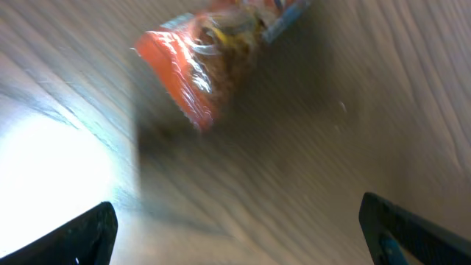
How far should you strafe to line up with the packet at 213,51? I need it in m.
0.010 m left
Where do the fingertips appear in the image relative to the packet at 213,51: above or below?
below
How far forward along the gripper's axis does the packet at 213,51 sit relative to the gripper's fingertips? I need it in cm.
5.4 cm
